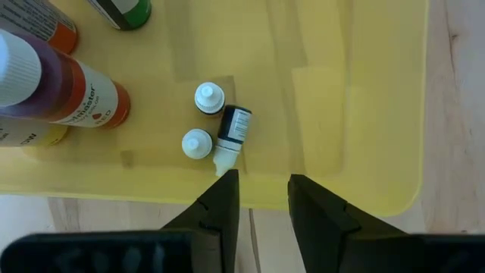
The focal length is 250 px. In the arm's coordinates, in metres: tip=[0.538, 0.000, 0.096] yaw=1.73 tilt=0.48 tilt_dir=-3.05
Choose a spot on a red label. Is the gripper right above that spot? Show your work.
Red label: pixel (72, 86)
Going straight down, the gripper lands at: (255, 177)
Offset right in the picture ≈ -0.087 m
Offset up in the picture ≈ 0.042 m
Picture right, in the arm's axes = (cos(yaw), sin(yaw)) = (cos(1.73), sin(1.73)) = (-0.159, 0.987)
Picture up, in the arm's axes = (-sin(yaw), cos(yaw)) = (-0.987, -0.159)
Move = offset right × picture right + offset up × picture up = -0.087 × (-0.159, 0.987) + 0.042 × (-0.987, -0.159) = (-0.028, -0.093) m
Goal = tip + move = (0.538, 0.000) + (-0.028, -0.093) = (0.510, -0.093) m
Distance to move = √((-0.028)² + (-0.093)²) = 0.097 m
Lined up (within 0.02 m)? 0.097 ≥ 0.02, so no
